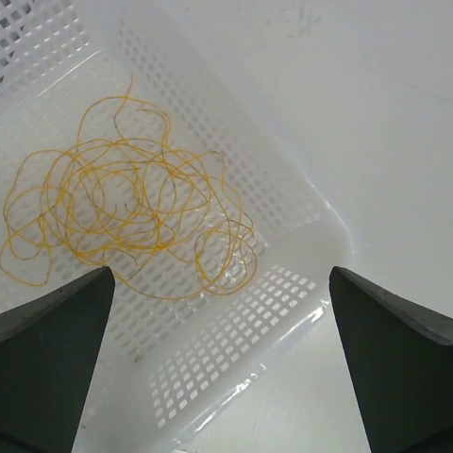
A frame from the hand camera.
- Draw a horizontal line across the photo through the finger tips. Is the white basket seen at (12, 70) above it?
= yes
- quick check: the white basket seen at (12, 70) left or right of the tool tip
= left
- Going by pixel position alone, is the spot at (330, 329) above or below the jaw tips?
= below
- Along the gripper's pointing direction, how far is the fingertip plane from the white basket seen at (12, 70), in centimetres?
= 23.6
